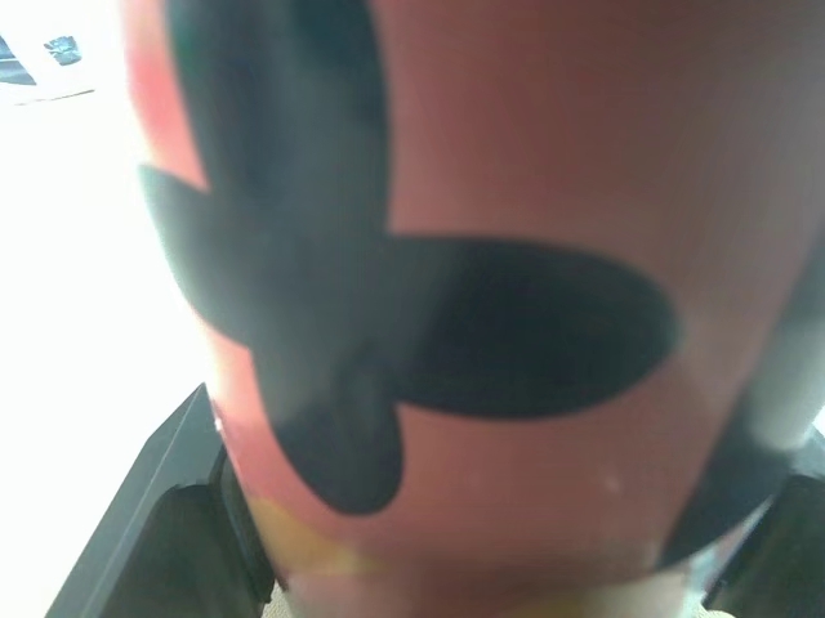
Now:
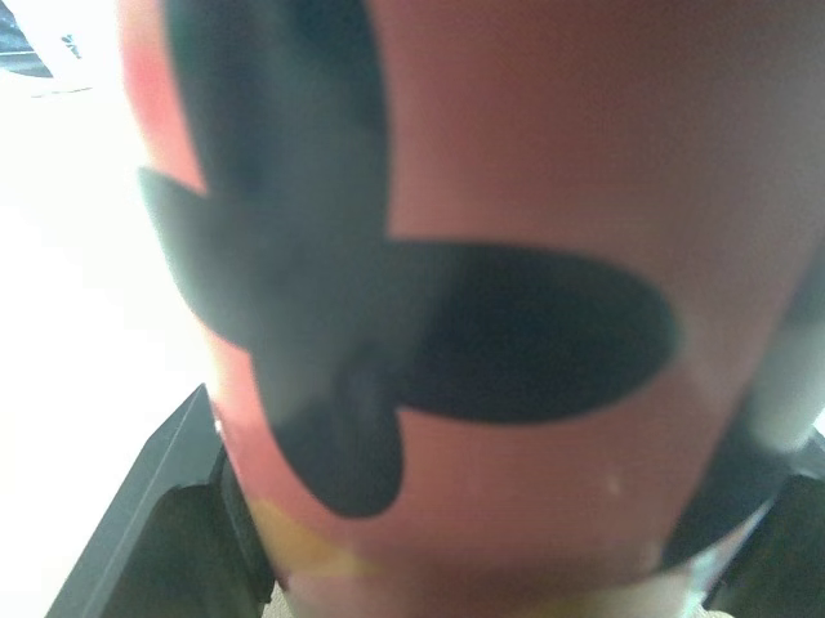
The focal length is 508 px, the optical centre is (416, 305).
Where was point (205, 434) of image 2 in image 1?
[205, 433]
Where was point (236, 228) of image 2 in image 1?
[231, 231]
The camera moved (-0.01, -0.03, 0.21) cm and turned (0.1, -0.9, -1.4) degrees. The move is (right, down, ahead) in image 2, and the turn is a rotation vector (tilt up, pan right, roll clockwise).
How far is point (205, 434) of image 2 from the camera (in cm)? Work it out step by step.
Same point in image 1: (205, 433)
Lens distortion: small
With the camera's turn undone = (205, 433) rotated by (-0.1, 0.9, 1.4) degrees = (211, 428)
Disparity in x = 211 − 205 = 6 px, too small to triangulate
Depth by eye ≈ 7.0 cm
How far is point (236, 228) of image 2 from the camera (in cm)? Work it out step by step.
Same point in image 1: (231, 231)
Lens distortion: small
With the camera's turn undone = (231, 231) rotated by (-0.1, 0.9, 1.4) degrees = (242, 228)
Disparity in x = 242 − 236 = 6 px, too small to triangulate
Depth by eye ≈ 5.9 cm
